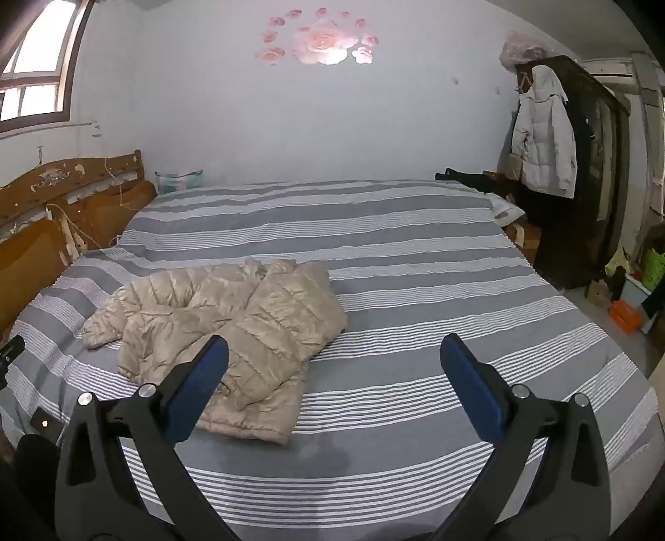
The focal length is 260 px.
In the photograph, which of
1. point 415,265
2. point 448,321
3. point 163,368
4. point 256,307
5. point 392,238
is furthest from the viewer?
point 392,238

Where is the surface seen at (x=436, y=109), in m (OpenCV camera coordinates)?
(0.737, -1.116, 1.482)

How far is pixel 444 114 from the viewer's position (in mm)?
1493

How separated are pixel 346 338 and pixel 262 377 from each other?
238mm

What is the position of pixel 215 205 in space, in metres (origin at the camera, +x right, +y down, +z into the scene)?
(-0.621, -0.319, 1.237)

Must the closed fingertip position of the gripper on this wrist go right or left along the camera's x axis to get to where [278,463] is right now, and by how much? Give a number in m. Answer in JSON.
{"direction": "left", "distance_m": 0.082}

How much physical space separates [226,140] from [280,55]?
2.341 ft

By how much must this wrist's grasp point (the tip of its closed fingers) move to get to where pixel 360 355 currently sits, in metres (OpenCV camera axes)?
(0.057, 0.151, 0.387)

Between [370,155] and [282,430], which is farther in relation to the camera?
[370,155]

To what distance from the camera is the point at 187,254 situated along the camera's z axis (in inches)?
41.67

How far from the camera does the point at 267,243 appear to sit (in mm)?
1087

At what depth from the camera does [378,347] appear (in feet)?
1.76

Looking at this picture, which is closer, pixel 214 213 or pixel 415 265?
pixel 415 265

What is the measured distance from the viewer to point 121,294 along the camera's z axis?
0.59m

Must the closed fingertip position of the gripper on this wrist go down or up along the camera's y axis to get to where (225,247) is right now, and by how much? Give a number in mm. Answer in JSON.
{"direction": "up", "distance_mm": 119}

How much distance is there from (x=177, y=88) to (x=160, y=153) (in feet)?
1.72

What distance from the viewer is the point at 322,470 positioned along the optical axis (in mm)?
286

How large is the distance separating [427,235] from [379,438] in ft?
3.00

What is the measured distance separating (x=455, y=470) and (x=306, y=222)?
42.12 inches

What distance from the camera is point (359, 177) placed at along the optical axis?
1690 millimetres

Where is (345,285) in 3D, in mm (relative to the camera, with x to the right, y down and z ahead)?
(38, 59, 800)

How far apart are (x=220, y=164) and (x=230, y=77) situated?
25.72 inches

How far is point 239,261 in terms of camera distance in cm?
99.8

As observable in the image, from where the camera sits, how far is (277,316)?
1.624ft

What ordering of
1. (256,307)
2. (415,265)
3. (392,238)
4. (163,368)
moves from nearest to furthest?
(163,368)
(256,307)
(415,265)
(392,238)

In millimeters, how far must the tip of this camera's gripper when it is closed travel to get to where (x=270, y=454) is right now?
323
